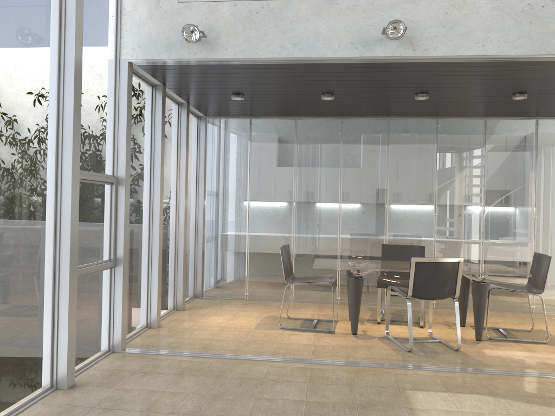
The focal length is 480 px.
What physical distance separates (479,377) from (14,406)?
3.49m

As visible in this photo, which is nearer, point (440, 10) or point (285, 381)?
point (285, 381)

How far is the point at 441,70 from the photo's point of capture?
14.8ft

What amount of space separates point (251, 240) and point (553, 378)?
4.17 metres

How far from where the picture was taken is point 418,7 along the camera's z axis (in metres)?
4.13

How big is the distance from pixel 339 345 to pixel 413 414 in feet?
5.29

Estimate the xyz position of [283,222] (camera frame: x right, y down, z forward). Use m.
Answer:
(0.08, 0.21, 7.04)

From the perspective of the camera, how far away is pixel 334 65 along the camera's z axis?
443 cm

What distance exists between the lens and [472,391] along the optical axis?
3665 millimetres

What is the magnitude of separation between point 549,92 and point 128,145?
176 inches

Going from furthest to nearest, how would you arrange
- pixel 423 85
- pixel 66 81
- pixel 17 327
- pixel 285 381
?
pixel 423 85 > pixel 285 381 > pixel 66 81 > pixel 17 327

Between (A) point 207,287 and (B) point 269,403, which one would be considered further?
(A) point 207,287

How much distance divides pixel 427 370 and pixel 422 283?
0.86 m

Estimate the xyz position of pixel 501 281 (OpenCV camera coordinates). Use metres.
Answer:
(3.11, 1.03, 6.69)

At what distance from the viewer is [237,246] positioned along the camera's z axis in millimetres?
7089

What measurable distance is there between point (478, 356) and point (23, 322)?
391 cm

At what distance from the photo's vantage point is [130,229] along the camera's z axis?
4839 millimetres

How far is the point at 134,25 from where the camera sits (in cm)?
441

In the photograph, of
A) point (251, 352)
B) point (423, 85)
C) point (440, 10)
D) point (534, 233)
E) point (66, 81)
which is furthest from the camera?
point (534, 233)

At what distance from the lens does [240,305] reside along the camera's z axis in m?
6.69

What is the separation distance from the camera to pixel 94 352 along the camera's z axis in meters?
4.15

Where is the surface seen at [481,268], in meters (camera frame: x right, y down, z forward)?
(2.27, 0.68, 5.34)

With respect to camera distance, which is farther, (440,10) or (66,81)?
(440,10)
